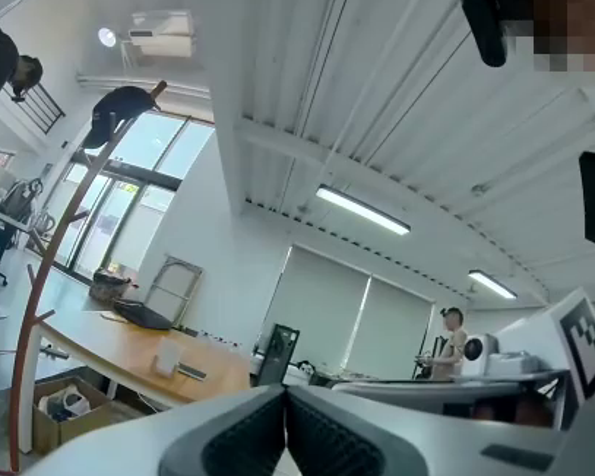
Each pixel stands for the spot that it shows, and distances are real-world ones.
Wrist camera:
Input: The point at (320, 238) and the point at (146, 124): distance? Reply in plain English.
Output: A string stretched from the point at (320, 238) to the point at (146, 124) would measure 16.8 feet.
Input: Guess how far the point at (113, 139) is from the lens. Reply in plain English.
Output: From the viewpoint of this photo, the point at (113, 139) is 1.8 feet away.
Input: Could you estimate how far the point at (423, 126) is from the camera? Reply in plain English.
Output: Along the camera's viewing axis, the point at (423, 126) is 5.6 feet out.
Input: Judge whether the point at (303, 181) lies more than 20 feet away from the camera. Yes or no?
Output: no
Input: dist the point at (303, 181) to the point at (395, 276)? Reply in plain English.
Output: The direct distance between the point at (303, 181) and the point at (395, 276) works out to 9.1 feet.
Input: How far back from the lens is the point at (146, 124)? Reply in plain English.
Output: Looking through the camera, the point at (146, 124) is about 15.4 feet away.
